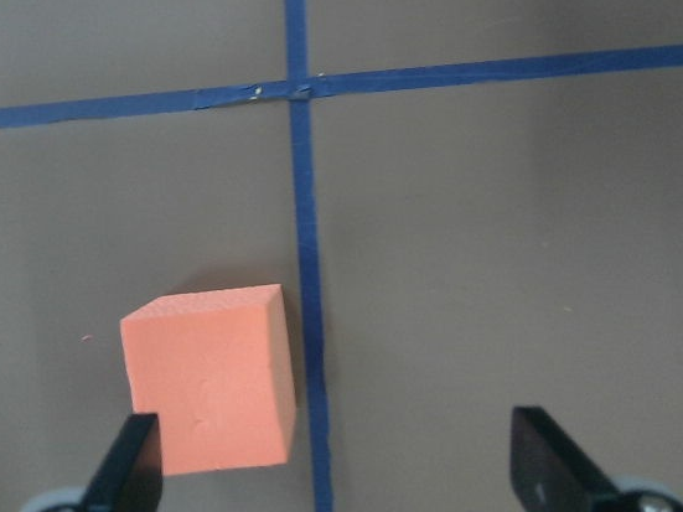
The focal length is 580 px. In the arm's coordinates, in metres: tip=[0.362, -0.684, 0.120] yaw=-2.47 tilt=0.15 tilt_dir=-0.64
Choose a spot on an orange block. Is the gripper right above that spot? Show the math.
Orange block: at (205, 353)
Spot straight below the gripper: (326, 346)
Gap right in the picture ≈ -0.046 m
Gap up in the picture ≈ 0.010 m
Picture right, in the arm's axes = (cos(yaw), sin(yaw)) = (cos(-2.47), sin(-2.47)) = (-0.783, -0.622)
Picture up, in the arm's axes = (-sin(yaw), cos(yaw)) = (0.622, -0.783)
Move = gap right × picture right + gap up × picture up = -0.046 × (-0.783, -0.622) + 0.010 × (0.622, -0.783) = (0.042, 0.021) m
Target = tip + move = (0.362, -0.684) + (0.042, 0.021) = (0.404, -0.663) m
Length of the move = √(0.042² + 0.021²) = 0.047 m
Lined up (within 0.02 m)? 0.047 ≥ 0.02, so no
